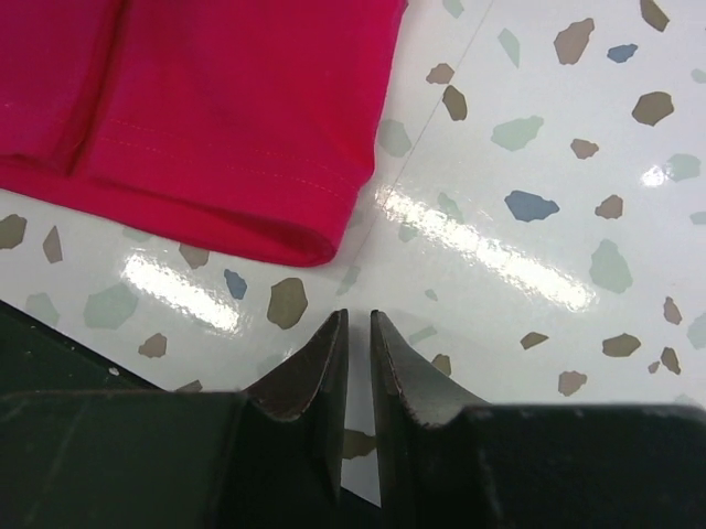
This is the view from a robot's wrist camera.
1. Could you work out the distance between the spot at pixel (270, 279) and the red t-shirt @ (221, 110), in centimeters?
6.4
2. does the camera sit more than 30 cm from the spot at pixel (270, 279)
No.
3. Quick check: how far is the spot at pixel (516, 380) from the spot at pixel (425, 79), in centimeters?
11.7
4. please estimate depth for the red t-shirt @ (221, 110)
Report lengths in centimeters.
15.7
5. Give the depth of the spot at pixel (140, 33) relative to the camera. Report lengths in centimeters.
15.9
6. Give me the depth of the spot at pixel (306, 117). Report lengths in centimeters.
15.5
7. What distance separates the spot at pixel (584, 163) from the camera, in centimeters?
16.1
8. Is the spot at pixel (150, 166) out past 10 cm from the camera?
Yes.
